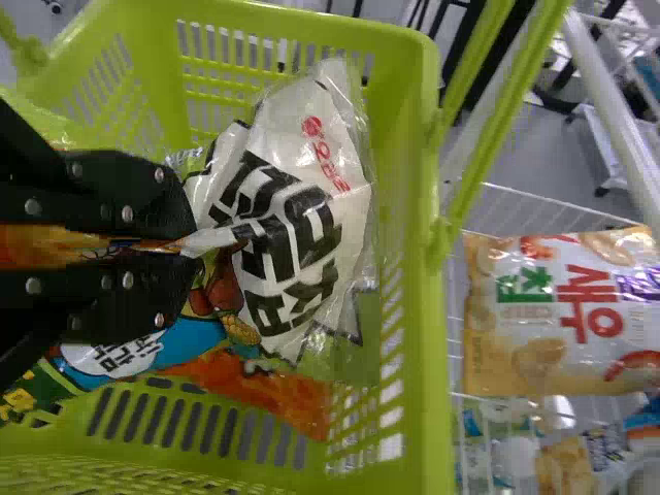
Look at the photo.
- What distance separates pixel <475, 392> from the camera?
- 38.7 cm
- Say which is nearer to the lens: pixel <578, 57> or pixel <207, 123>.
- pixel <578, 57>
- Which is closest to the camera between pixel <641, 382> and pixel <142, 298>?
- pixel <142, 298>
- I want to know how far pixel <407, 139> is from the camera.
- 26.6 cm
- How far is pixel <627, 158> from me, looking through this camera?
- 17.1 cm
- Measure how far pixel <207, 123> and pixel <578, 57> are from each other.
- 29.9 cm
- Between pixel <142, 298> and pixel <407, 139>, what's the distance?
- 19.2 cm
